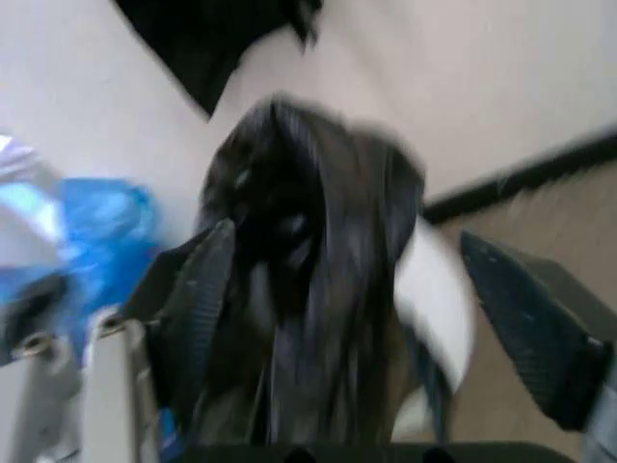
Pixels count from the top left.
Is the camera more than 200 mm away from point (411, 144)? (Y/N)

Y

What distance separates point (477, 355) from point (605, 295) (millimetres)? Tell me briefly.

It comes to 172 mm.

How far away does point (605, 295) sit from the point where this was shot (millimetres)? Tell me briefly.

About 416 mm.

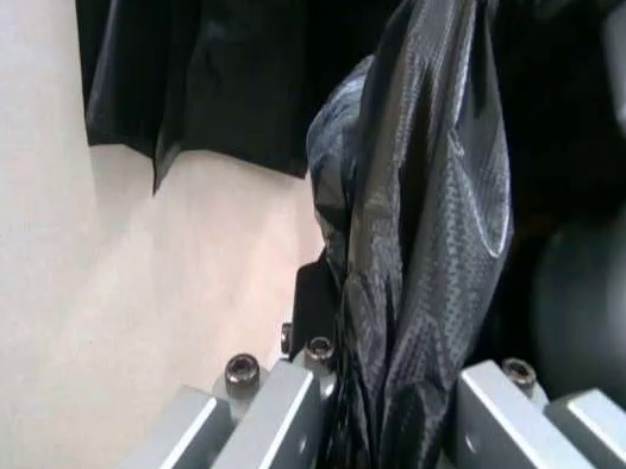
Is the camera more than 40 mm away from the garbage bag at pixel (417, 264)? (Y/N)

Y

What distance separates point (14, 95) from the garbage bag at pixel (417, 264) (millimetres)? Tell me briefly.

It comes to 338 mm.

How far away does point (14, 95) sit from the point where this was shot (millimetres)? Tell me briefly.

About 296 mm.

